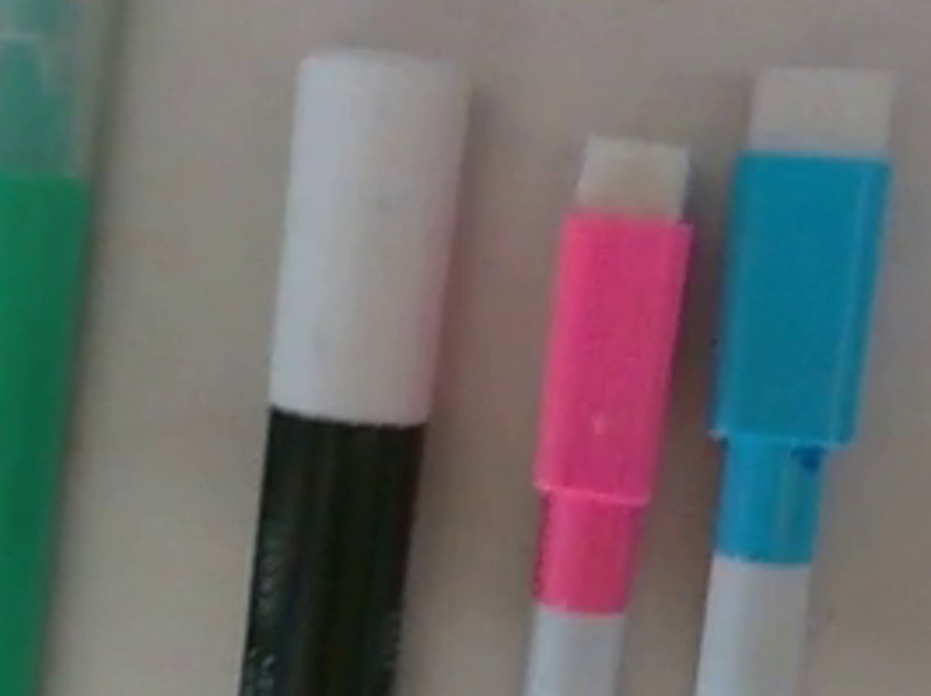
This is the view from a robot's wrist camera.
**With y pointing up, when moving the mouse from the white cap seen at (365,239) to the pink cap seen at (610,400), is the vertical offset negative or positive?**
Negative.

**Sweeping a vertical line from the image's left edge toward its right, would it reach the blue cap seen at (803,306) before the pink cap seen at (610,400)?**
No.

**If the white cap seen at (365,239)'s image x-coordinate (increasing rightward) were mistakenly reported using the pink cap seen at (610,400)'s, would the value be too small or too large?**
Too large.

